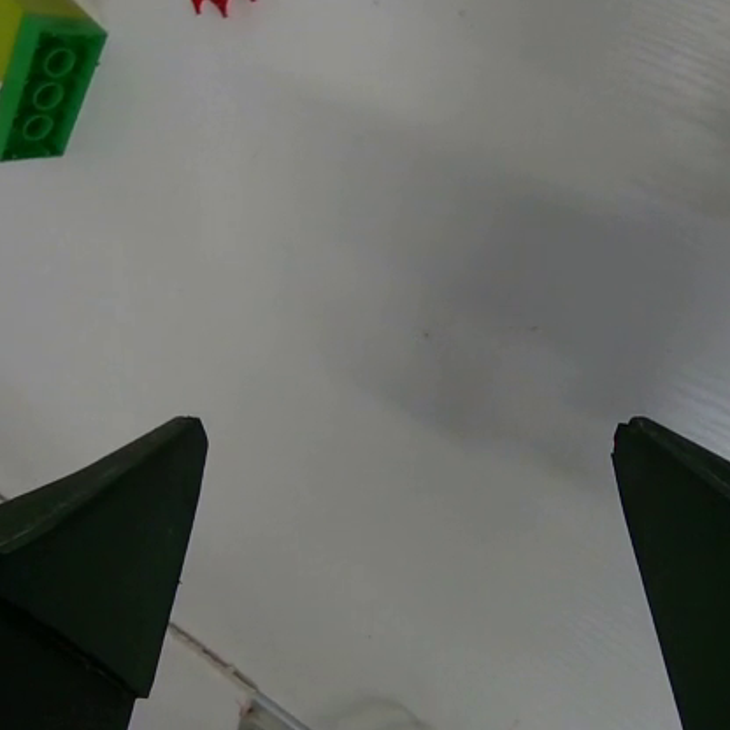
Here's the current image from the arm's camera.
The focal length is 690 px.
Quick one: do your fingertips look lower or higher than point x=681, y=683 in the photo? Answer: higher
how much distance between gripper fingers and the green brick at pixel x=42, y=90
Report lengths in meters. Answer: approximately 0.232 m
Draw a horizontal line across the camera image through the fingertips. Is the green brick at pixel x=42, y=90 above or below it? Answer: above
